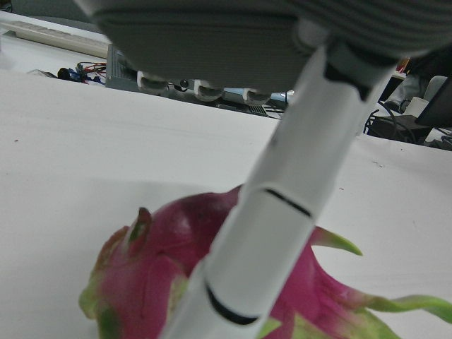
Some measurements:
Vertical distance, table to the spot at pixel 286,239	0.160 meters
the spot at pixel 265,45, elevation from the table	0.190 meters
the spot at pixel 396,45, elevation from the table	0.201 meters
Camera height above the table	0.203 meters
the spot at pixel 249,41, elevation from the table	0.190 meters
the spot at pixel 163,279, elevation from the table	0.081 meters
